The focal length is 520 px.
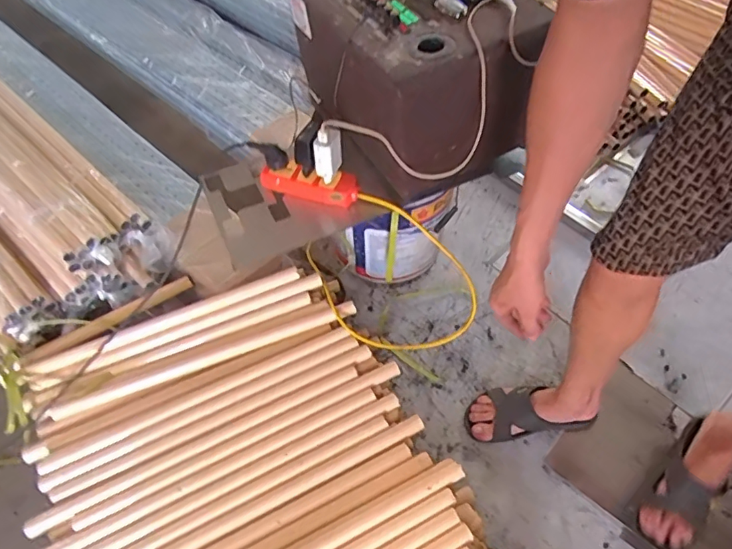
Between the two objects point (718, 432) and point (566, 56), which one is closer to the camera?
point (566, 56)

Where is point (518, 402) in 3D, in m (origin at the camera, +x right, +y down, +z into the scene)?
(0.284, 0.239, 0.956)

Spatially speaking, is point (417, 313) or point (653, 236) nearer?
point (653, 236)

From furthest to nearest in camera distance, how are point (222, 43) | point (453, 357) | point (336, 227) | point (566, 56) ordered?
point (222, 43)
point (453, 357)
point (336, 227)
point (566, 56)

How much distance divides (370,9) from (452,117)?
0.705 feet

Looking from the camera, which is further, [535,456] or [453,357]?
[453,357]

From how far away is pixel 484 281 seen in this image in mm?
1162

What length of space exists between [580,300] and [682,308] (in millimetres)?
511

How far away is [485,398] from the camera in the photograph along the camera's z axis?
0.99 m

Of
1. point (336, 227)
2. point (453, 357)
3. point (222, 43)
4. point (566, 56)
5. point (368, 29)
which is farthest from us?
point (222, 43)

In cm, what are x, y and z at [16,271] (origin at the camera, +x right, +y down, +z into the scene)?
(-69.2, -0.6, 102.6)

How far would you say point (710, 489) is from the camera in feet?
2.65

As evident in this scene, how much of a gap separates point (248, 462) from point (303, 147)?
521mm

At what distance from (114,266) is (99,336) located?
0.480ft

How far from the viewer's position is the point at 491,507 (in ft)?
2.92

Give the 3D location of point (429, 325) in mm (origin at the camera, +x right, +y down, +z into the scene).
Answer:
(136, 110, 1102)

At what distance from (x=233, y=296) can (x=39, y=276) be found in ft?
1.30

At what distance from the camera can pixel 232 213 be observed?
829 millimetres

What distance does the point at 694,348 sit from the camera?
3.421 feet

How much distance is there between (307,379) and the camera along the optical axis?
94.4 centimetres

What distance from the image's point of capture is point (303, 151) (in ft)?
2.61

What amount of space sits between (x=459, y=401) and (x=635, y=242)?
20.59 inches

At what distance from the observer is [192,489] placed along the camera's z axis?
32.93 inches
